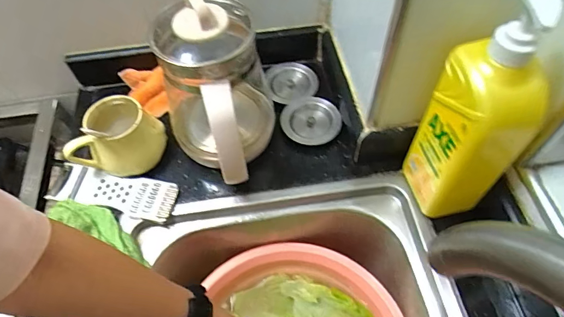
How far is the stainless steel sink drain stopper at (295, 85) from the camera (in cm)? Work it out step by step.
Endpoints: (266, 82), (319, 82)
Actual size ≈ 8.2 cm
Apparent size = 319 - 266 = 53 px
Focal length ≈ 400 px
Depth = focal length * actual size / apparent size = 400 * 8.2 / 53 = 61.9 cm
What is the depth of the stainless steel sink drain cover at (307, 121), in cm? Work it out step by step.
Endpoints: (279, 121), (342, 121)
Actual size ≈ 9.1 cm
Apparent size = 342 - 279 = 63 px
Depth = focal length * actual size / apparent size = 400 * 9.1 / 63 = 57.8 cm
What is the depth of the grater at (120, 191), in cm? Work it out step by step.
Endpoints: (57, 181), (175, 205)
Actual size ≈ 15.9 cm
Apparent size = sqrt((175 - 57)^2 + (205 - 181)^2) = 120 px
Depth = focal length * actual size / apparent size = 400 * 15.9 / 120 = 53.0 cm
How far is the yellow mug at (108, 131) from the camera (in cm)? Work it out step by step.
Endpoints: (64, 145), (166, 144)
Actual size ≈ 13.5 cm
Apparent size = sqrt((166 - 64)^2 + (145 - 144)^2) = 102 px
Depth = focal length * actual size / apparent size = 400 * 13.5 / 102 = 52.9 cm
